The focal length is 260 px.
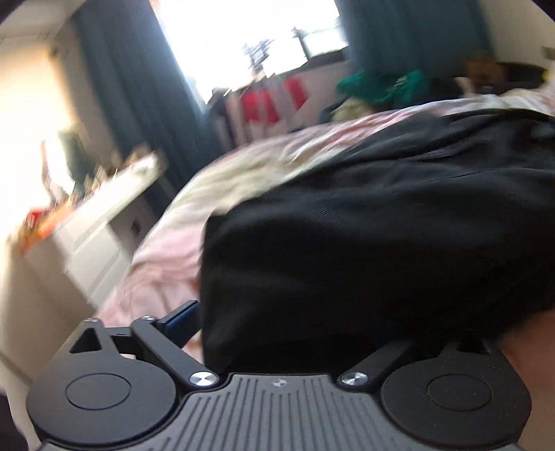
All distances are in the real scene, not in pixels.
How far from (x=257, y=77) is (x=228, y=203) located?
1002mm

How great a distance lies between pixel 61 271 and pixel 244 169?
985 mm

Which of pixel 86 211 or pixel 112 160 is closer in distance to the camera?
pixel 86 211

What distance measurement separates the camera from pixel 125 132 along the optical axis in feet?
5.610

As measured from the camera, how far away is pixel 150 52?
137.8 cm

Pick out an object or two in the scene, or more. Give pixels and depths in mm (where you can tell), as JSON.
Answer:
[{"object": "bed", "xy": [167, 256], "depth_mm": 368}, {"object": "black garment", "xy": [382, 236]}]

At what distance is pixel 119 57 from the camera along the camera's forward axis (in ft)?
4.491

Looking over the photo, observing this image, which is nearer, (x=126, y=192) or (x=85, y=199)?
(x=85, y=199)

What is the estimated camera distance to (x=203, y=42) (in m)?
1.532

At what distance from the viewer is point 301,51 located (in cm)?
155.8

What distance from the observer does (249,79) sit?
171.8cm

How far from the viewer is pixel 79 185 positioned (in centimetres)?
130.9

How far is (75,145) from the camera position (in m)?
1.280

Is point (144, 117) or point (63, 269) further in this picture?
point (144, 117)

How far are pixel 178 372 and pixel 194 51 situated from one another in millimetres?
2266

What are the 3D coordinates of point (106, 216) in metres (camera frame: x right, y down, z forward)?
(-0.878, -0.128, 1.087)

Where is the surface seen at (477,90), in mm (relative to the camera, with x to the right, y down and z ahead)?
(1346, -1038, 1148)

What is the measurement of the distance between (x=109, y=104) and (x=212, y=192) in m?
1.927
